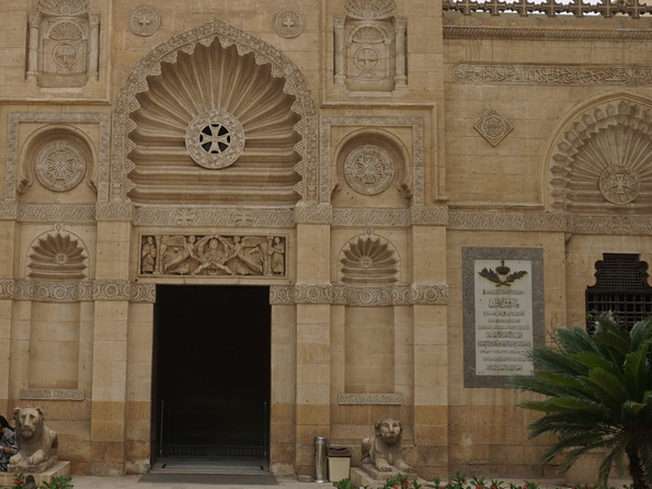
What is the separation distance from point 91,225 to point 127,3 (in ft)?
13.8

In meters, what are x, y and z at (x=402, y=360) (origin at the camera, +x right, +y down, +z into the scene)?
(1.32, 2.04, 16.24)

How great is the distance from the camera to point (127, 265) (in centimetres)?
1577

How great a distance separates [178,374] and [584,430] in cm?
1202

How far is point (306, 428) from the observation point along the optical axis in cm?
1566

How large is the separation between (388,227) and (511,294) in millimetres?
2466

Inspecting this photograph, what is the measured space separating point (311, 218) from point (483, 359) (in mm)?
3919

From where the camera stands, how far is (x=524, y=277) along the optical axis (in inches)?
658

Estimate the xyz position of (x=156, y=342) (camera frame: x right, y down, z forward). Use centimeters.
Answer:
(-330, 190, 1733)

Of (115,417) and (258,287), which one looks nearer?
(115,417)

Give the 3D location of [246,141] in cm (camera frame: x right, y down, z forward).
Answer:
(-151, -192, 1699)

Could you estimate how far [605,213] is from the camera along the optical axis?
17.5 metres

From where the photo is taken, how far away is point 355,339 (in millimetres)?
16379

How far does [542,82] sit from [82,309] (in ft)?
30.8

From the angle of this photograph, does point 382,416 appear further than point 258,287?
No

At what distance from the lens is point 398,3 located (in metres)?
17.1

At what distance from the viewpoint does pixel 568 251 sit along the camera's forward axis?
1718cm

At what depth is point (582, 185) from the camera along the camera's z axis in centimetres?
1755

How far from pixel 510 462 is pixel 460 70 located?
7118mm

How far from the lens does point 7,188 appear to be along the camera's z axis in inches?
616
